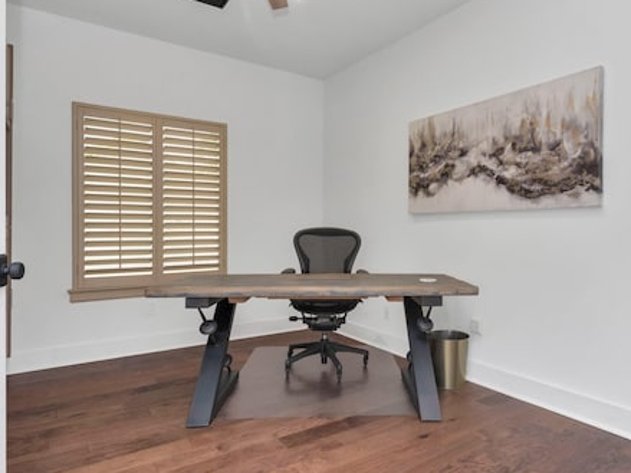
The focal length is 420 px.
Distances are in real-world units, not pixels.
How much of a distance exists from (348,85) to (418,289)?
8.92ft

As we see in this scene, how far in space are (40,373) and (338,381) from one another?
2.20 metres

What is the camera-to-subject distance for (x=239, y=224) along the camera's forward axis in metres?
4.27

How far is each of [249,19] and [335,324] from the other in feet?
8.03

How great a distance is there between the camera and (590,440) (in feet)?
6.72

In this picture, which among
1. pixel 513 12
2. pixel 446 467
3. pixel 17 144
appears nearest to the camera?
pixel 446 467

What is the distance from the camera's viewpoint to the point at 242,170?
4278 mm

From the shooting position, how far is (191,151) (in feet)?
13.2

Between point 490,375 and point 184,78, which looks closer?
point 490,375

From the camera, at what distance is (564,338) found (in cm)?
235

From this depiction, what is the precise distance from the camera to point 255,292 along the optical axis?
231 cm

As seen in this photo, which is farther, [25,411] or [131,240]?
[131,240]

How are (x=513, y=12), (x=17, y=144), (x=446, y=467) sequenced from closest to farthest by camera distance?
(x=446, y=467) < (x=513, y=12) < (x=17, y=144)

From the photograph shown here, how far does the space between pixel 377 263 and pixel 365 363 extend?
3.16 feet

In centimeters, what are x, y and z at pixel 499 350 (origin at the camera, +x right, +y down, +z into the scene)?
(122, 75, 273)

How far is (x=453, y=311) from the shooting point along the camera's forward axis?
3058mm

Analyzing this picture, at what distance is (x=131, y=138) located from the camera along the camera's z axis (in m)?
3.74

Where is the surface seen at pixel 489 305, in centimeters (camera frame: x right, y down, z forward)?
(119, 47, 279)

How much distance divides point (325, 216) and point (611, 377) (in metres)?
3.07

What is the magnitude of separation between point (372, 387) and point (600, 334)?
1.42 meters

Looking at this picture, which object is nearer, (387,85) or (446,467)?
(446,467)

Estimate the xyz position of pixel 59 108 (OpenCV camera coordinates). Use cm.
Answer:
(-198, -101, 350)

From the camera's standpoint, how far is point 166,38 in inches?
148
